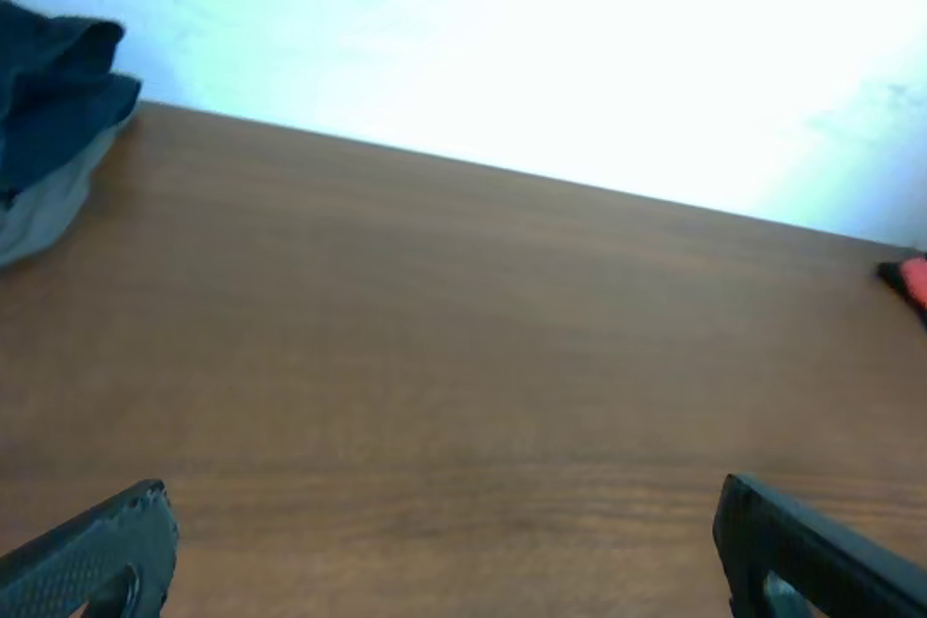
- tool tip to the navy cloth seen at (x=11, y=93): 39 cm
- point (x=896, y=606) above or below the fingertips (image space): below
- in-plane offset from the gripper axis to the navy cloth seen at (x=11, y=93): left: 27 cm, then up: 4 cm
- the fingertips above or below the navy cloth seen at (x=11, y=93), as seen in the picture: below
